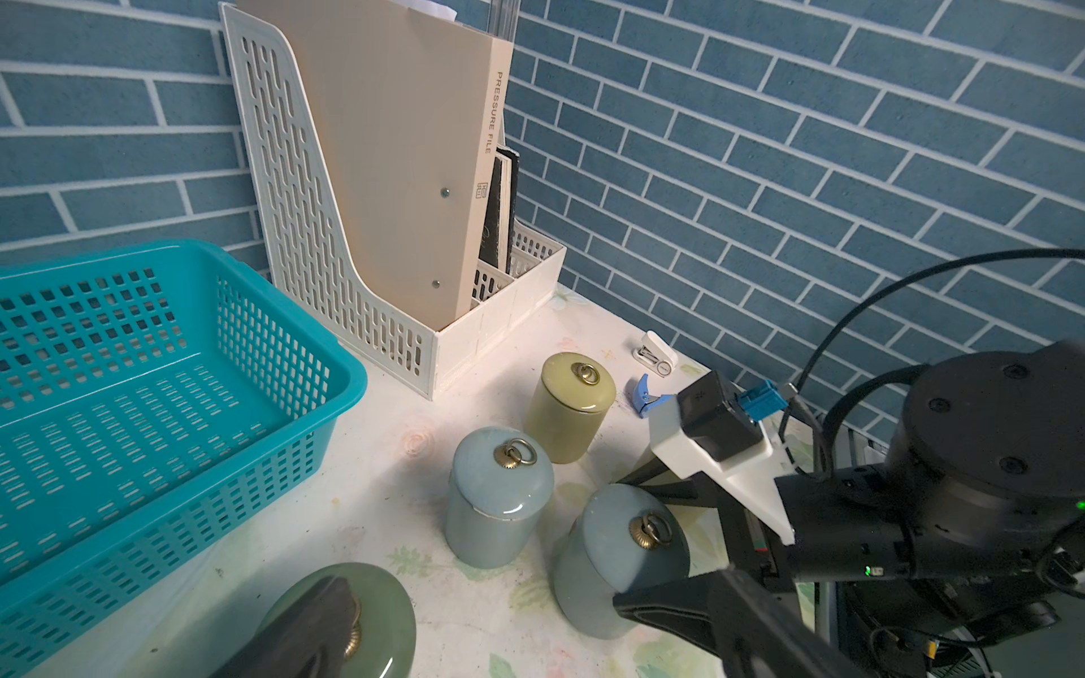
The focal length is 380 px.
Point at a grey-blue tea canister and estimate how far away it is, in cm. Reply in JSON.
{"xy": [503, 469], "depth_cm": 28.1}
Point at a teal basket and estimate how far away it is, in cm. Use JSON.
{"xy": [178, 387], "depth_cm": 36.8}
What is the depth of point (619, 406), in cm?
50.9
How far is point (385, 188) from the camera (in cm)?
35.9
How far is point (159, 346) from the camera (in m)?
0.37
